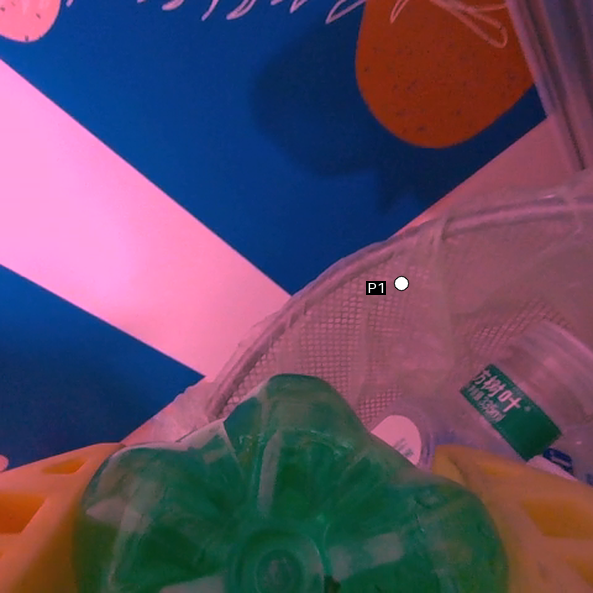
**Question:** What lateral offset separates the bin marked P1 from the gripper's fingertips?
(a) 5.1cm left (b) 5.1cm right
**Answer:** b

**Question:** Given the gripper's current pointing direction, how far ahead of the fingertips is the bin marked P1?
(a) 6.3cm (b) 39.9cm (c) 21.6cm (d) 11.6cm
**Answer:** d

